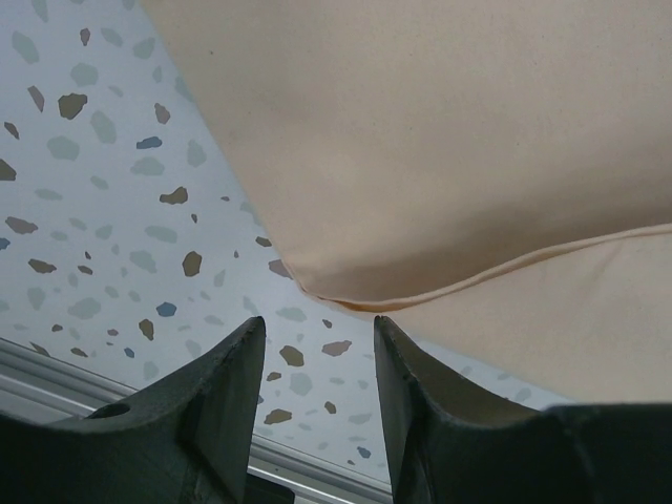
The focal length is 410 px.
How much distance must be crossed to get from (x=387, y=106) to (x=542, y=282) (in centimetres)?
14.5

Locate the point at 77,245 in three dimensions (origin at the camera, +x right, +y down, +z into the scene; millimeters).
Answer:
(-178, -7, 271)

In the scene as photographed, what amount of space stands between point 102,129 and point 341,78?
0.142 meters

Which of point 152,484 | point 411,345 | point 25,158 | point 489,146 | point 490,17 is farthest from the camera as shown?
point 25,158

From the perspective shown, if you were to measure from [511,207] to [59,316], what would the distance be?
12.72 inches

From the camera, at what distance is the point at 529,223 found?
0.239 m

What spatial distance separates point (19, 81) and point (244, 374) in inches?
9.08

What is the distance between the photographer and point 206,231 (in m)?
0.259

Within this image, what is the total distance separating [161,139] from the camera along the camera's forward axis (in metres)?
0.234

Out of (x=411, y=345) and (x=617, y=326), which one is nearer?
(x=411, y=345)

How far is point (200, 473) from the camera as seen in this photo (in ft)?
0.246

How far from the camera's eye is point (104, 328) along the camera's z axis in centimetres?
30.3

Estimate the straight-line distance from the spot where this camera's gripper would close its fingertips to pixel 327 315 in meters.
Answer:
0.135

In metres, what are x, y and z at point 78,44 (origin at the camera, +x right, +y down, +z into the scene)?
(-0.140, -0.112, 0.215)

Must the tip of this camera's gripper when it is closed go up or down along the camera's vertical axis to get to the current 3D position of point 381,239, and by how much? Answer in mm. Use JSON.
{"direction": "up", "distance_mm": 34}

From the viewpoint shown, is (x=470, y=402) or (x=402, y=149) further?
(x=402, y=149)

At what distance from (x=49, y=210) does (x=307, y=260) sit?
0.169 metres

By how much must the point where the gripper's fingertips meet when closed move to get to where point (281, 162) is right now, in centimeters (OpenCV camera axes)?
(-2.7, -7.8, 8.6)

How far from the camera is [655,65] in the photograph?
0.652 feet

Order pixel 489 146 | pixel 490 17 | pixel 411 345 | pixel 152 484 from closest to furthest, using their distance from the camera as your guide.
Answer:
pixel 152 484, pixel 411 345, pixel 490 17, pixel 489 146

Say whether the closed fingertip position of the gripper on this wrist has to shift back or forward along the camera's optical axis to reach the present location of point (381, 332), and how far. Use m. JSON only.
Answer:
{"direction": "back", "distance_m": 0.021}

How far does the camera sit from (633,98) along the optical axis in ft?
0.674

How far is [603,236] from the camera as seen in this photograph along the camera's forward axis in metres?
0.239

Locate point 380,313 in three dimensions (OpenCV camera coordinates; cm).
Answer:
(2.5, 3.9, 27.4)

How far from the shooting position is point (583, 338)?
0.271 m

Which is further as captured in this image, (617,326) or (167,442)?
(617,326)
